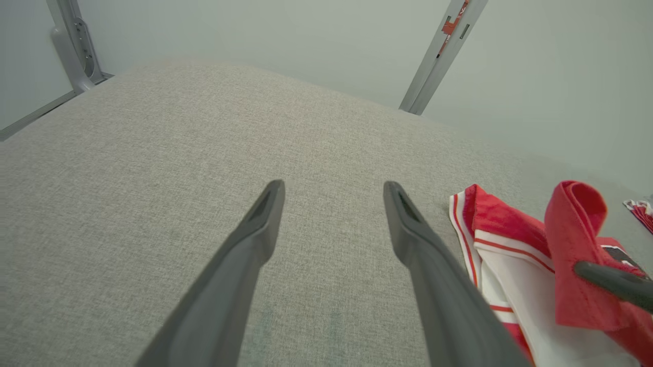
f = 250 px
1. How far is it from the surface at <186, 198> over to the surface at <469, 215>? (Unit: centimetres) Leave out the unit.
26.4
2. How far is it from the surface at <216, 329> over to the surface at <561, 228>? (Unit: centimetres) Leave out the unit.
23.2
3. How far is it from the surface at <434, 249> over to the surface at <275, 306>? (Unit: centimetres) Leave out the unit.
13.9
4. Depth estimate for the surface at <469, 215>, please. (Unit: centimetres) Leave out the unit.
24.4
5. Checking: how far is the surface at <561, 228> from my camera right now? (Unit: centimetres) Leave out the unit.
17.6
